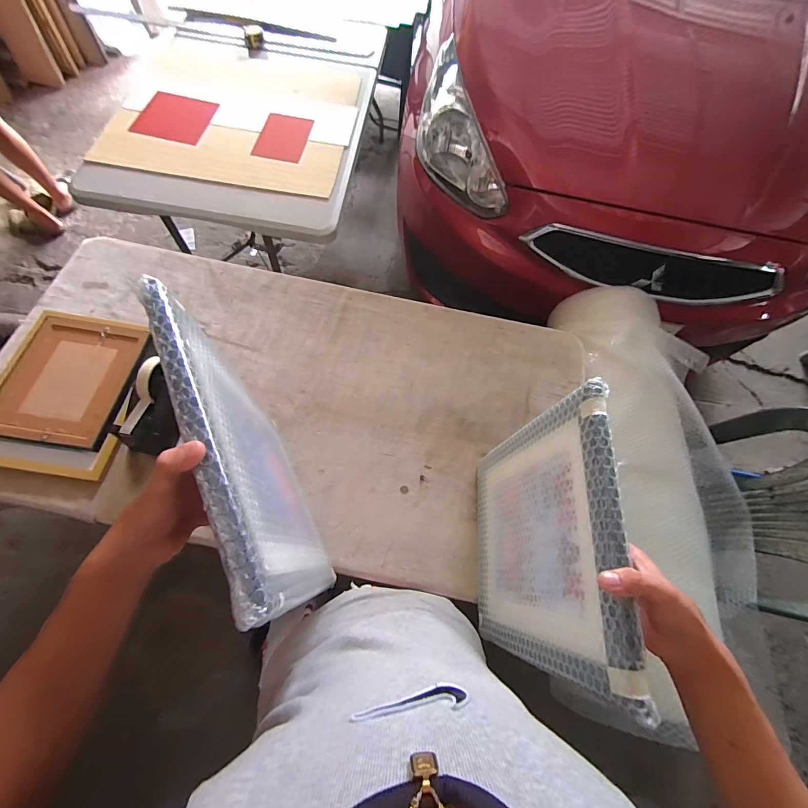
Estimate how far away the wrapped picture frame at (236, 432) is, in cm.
47.6
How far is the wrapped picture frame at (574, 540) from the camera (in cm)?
50.3
